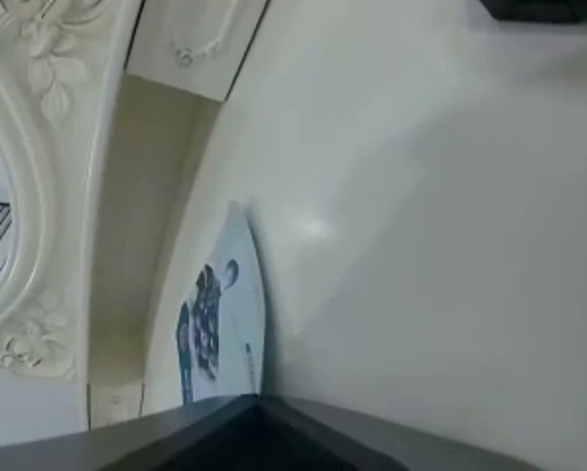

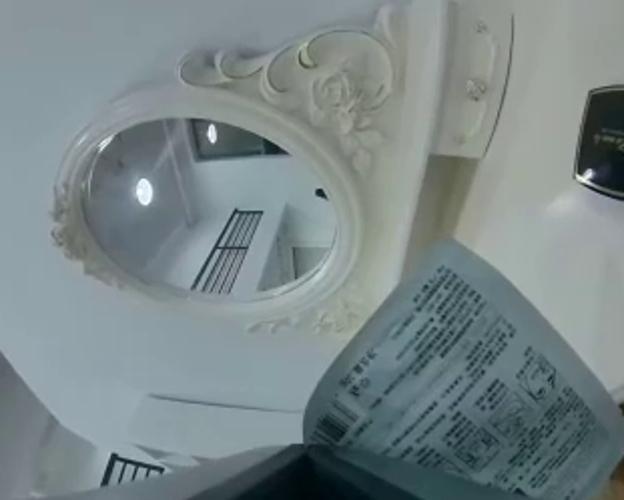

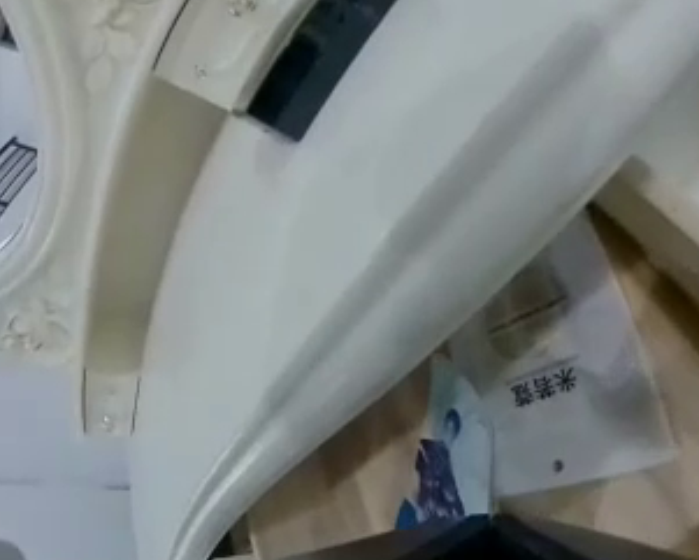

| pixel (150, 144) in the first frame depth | 28 cm |
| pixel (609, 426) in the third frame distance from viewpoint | 12 cm |
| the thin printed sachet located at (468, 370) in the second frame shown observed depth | 9 cm |
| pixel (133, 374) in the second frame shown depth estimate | 112 cm |
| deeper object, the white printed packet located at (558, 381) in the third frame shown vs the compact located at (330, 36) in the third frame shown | The white printed packet |
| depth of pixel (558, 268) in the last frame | 16 cm |
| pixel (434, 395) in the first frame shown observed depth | 6 cm |
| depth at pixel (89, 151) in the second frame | 49 cm |
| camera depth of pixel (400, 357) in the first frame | 7 cm |
